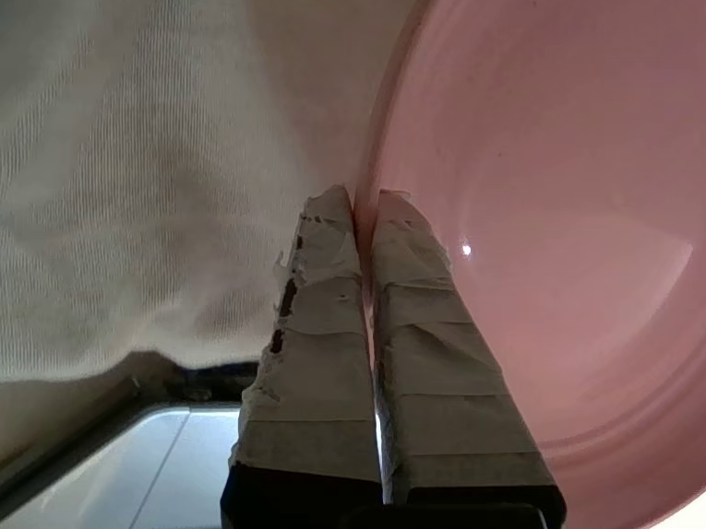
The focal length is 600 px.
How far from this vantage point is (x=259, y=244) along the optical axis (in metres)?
0.175

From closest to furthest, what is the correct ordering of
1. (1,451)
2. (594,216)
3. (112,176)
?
1. (112,176)
2. (594,216)
3. (1,451)

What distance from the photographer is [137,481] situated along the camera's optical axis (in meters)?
0.401

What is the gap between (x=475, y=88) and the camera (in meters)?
0.157

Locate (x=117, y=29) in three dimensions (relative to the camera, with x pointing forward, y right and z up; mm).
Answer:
(139, -57, 57)

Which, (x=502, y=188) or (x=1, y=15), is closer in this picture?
(x=1, y=15)

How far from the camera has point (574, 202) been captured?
7.35 inches

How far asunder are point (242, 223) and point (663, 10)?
13.5cm

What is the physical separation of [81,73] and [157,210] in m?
0.039

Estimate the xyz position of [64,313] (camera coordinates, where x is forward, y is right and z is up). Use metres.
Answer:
(0.156, -0.078, -0.013)

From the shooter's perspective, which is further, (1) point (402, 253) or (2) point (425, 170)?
(2) point (425, 170)

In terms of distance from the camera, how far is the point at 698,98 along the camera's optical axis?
194mm

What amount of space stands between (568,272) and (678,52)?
0.073m

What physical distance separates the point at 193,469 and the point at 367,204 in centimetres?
34.6

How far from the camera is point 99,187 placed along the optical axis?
148 millimetres

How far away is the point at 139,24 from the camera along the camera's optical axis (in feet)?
0.462

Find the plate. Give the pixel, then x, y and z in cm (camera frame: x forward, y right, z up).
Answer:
(642,182), at (19.6, 9.2, 2.6)

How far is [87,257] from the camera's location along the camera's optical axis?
153mm
